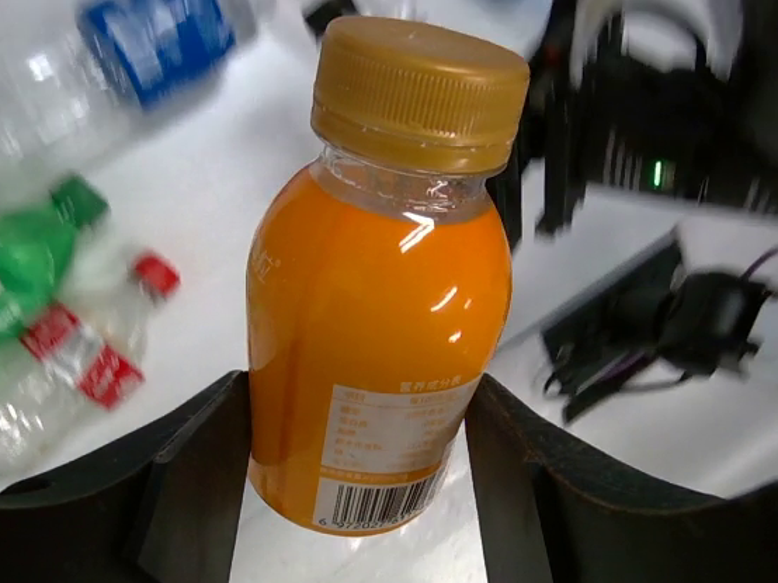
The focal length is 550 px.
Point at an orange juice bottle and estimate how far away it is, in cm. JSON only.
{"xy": [378, 315], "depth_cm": 9.7}
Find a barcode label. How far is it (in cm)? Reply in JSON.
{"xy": [375, 505], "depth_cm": 13.0}
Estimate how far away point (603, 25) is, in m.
0.242
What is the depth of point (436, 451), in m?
0.125
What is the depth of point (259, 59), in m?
0.386
